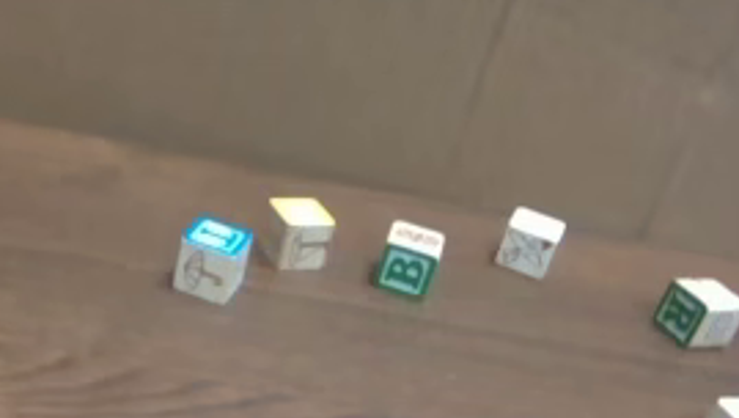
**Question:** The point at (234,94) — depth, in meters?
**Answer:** Around 0.618 m.

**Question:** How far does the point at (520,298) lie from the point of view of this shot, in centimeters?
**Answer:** Somewhere near 55.4 cm.

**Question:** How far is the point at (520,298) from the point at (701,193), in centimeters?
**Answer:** Roughly 19.9 cm in a straight line.

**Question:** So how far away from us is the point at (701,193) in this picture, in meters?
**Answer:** The camera is 0.680 m from the point at (701,193).

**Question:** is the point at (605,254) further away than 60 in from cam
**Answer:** no

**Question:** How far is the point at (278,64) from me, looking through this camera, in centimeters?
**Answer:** It's about 61.1 cm away.

